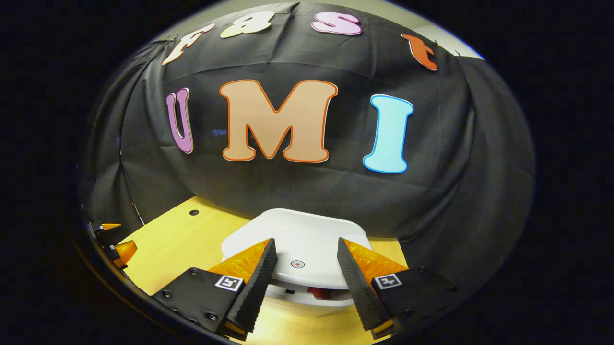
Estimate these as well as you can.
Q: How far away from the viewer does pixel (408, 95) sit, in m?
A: 0.359 m
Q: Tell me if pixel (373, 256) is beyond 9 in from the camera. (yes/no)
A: No
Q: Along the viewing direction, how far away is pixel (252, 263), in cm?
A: 9.5 cm
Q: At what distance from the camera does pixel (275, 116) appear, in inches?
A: 16.2 in
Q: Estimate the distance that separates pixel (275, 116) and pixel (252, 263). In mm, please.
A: 426 mm
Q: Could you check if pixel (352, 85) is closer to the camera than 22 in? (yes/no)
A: Yes
